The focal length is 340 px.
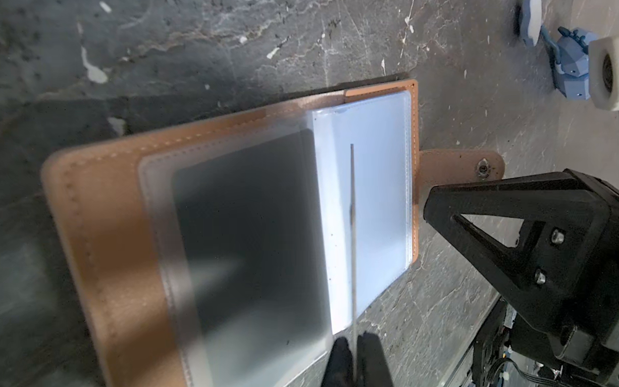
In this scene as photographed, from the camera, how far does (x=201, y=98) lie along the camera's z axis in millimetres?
106

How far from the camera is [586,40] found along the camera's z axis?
1.201ft

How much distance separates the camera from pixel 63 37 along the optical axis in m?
0.083

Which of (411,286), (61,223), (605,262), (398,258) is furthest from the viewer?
(411,286)

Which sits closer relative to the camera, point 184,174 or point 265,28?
point 184,174

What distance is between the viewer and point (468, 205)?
0.556ft

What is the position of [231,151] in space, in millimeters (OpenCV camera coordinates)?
(-22, -12, 104)

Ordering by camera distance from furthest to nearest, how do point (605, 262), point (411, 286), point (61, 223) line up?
point (411, 286) → point (605, 262) → point (61, 223)

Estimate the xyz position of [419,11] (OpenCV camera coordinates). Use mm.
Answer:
(62, -95, 176)

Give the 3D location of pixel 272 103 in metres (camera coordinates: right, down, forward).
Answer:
(-0.012, -0.031, 0.124)

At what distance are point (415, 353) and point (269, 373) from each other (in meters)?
0.148

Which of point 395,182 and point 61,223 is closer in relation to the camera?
point 61,223

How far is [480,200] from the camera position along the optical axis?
0.166 metres

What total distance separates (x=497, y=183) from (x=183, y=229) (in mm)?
154

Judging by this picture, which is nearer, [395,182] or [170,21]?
[170,21]

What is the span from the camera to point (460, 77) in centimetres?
22.3

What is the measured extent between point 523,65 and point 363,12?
11.02 inches

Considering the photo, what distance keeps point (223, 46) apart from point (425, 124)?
0.136 metres

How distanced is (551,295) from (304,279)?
12.1 centimetres

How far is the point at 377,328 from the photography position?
0.662ft

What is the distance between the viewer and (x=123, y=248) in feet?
0.291

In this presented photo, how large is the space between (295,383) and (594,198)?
0.516 feet

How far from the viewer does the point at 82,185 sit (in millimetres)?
79
